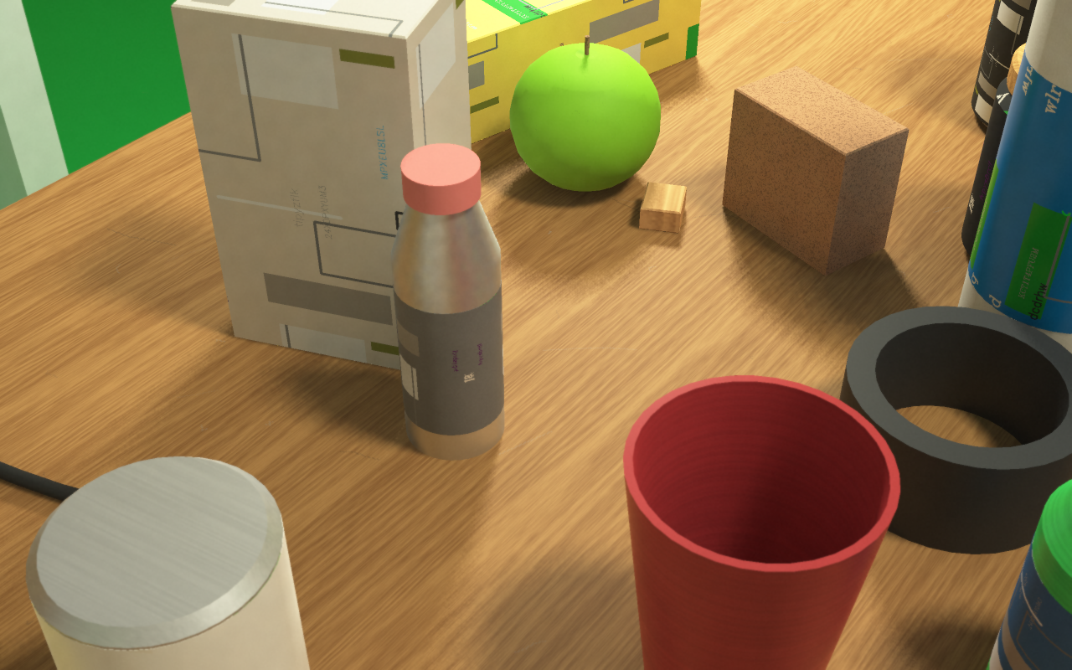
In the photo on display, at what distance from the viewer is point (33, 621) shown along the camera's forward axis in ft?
1.621

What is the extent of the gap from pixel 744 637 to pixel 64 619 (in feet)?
0.647

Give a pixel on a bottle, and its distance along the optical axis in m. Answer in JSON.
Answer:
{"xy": [448, 306], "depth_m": 0.506}

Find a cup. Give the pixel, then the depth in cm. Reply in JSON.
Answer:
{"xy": [753, 505], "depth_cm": 45.9}

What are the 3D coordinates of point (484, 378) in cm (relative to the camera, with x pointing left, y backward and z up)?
(2.1, -53.7, -1.8)

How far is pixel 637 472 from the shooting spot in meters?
0.416

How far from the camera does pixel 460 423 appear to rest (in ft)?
1.792

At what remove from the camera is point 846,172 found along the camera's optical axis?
2.040 feet

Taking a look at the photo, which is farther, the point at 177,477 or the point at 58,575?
the point at 177,477

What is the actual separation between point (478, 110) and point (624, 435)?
25.9 centimetres

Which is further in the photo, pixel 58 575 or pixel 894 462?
pixel 894 462

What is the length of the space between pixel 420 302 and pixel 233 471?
129 millimetres

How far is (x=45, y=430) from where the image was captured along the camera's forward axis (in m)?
0.574

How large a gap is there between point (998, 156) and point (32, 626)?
17.18 inches

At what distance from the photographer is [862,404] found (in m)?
0.516

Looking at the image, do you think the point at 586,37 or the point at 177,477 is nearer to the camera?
the point at 177,477

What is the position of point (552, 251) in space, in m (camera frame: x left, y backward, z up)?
(-0.009, -0.678, 0.043)

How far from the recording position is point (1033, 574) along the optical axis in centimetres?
41.5

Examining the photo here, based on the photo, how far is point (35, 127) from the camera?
172.7 centimetres
